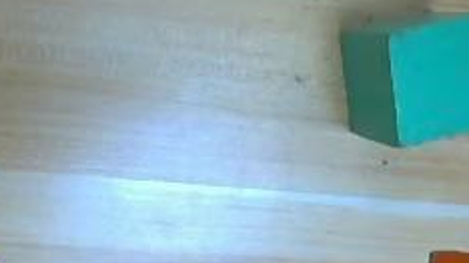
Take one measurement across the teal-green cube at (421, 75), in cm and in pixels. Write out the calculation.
True span ≈ 4.2 cm
Endpoints: (415, 18), (428, 139)
Span in the image = √((428 - 415)² + (139 - 18)²) = 122 px
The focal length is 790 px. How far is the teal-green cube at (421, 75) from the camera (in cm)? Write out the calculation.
Distance from the camera = focal length · true span / span in the image = 790 · 4.2 / 122 = 27.2 cm
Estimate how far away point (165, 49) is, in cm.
29.2
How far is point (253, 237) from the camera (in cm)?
31.8
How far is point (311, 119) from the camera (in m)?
0.31
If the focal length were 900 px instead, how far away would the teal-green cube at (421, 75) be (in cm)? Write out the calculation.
Distance from the camera = focal length · true span / span in the image = 900 · 4.2 / 122 = 31.0 cm
